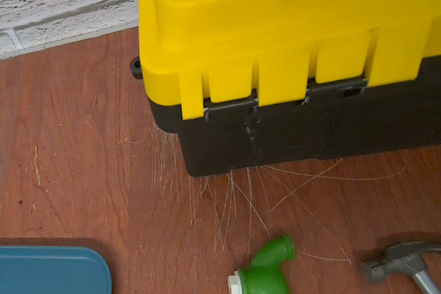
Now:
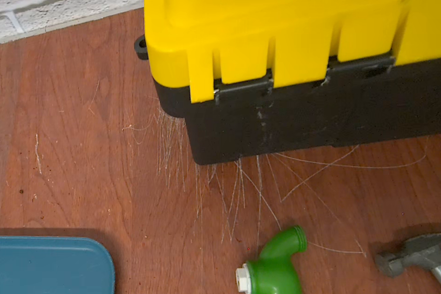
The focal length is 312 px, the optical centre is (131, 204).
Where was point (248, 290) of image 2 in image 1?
out of view
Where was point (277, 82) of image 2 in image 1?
[261, 101]
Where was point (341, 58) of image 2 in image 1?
[318, 80]
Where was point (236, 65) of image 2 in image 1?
[224, 85]
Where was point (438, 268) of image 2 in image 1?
[418, 274]
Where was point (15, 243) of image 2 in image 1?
[14, 252]
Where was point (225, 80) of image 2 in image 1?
[214, 100]
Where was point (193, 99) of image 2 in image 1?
[185, 116]
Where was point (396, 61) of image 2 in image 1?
[369, 83]
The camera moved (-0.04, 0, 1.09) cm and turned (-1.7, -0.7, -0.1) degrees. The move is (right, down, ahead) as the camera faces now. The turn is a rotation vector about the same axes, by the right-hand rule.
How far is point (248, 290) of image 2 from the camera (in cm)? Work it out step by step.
Same point in image 1: out of view, so can't triangulate
Estimated depth ≈ 23.3 cm
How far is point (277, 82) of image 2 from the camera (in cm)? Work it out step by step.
Same point in image 1: (261, 101)
Lens distortion: small, but non-square pixels can throw off triangulation
Estimated depth ≈ 16.1 cm
